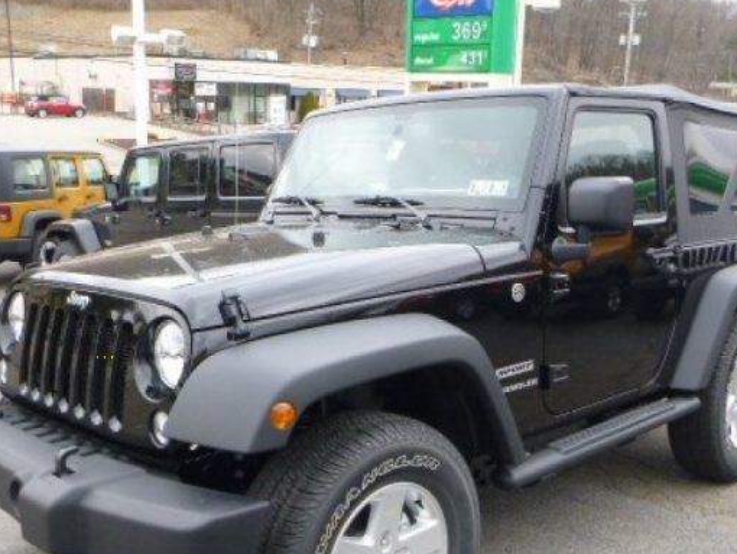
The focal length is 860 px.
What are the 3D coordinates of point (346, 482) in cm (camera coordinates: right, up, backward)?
(-6, -58, -246)

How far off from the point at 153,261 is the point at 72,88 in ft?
260

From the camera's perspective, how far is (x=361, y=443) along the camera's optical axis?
8.36 feet

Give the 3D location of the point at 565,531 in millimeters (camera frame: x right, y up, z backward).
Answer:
(902, -1162, -3915)

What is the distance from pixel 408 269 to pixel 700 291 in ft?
6.51

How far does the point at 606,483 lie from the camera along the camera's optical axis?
4.49 metres

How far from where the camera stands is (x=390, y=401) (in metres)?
3.03

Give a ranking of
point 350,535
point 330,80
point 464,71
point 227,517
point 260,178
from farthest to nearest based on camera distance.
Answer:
point 330,80
point 464,71
point 260,178
point 350,535
point 227,517

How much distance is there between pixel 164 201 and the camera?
949 cm

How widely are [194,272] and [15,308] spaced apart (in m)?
0.95

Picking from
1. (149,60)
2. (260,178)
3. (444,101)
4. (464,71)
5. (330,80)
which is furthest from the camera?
(330,80)

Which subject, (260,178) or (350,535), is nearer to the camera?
(350,535)

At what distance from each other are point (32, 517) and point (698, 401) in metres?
3.04

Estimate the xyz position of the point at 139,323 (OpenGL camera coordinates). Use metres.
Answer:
(-0.69, -0.14, -2.62)

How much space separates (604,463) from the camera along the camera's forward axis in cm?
480

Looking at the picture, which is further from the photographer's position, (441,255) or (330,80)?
(330,80)

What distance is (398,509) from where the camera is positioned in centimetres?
271

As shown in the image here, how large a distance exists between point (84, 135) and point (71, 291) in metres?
50.6

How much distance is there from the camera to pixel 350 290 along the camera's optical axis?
2785 millimetres

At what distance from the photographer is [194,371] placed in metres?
2.44

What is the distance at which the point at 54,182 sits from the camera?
11.4 meters

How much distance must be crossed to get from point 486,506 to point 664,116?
206 centimetres

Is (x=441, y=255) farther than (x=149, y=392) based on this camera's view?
Yes
